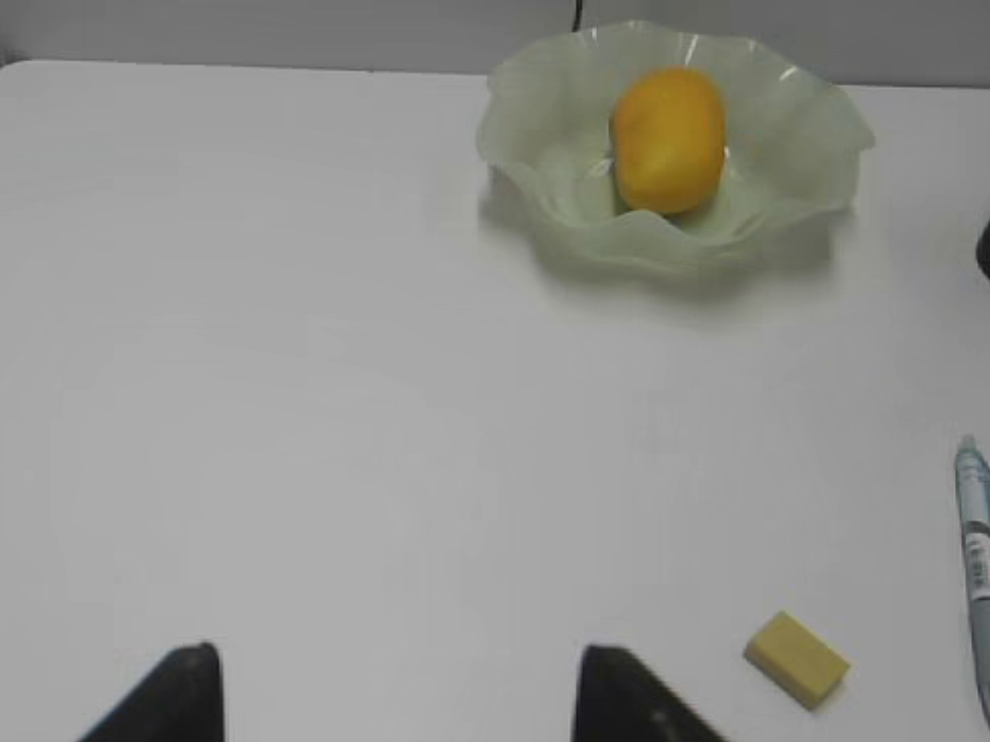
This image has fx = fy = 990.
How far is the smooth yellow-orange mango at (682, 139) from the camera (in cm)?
53.5
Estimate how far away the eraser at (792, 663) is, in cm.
38.6
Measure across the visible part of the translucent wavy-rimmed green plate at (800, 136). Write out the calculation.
True size ≈ 19.6 cm
Edge pixels: (484, 121), (856, 182)
Apparent size = sqrt((856 - 484)^2 + (182 - 121)^2) = 377 px
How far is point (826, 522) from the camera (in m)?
0.436
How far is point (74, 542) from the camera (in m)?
0.430
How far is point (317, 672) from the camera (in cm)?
38.8
